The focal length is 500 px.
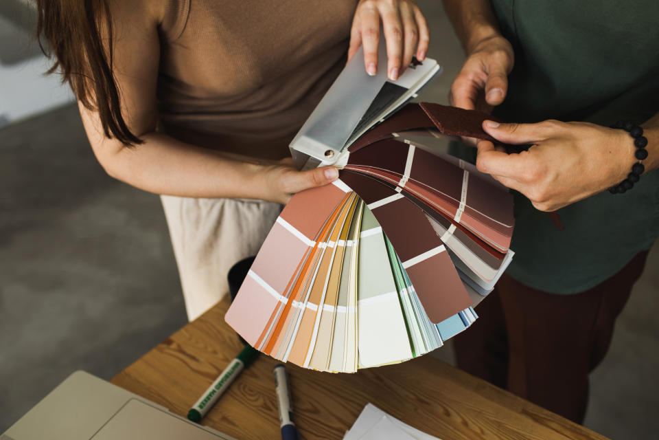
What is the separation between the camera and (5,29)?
10.1 feet

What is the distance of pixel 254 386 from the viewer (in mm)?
809

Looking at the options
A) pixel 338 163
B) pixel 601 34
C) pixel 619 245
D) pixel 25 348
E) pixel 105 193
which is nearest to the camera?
pixel 338 163

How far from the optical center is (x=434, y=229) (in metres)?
0.63

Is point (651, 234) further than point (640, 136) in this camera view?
Yes

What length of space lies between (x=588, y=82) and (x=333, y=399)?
0.70m

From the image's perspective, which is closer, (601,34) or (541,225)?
(601,34)

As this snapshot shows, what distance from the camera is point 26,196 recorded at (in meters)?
2.72

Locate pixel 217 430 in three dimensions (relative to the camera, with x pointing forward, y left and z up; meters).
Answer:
(0.74, 0.16, -0.31)

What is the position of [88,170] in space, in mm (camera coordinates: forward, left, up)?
(2893, 1400, 289)

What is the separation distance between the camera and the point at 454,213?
635mm

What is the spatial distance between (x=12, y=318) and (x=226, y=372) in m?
1.78

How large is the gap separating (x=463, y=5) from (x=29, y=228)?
240 cm

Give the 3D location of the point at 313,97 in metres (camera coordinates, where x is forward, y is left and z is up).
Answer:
(0.96, 0.03, 0.24)

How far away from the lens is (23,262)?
93.0 inches

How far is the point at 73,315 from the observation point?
2146mm

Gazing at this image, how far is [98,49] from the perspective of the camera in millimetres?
632

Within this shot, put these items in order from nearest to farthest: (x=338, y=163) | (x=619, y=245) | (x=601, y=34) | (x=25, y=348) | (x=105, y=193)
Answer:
(x=338, y=163), (x=601, y=34), (x=619, y=245), (x=25, y=348), (x=105, y=193)

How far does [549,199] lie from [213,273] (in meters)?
0.65

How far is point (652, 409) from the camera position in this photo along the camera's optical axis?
1.73 metres

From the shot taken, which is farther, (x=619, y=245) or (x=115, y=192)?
(x=115, y=192)

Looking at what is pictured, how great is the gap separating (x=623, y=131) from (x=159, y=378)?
82cm

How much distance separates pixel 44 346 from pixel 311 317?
1856 millimetres
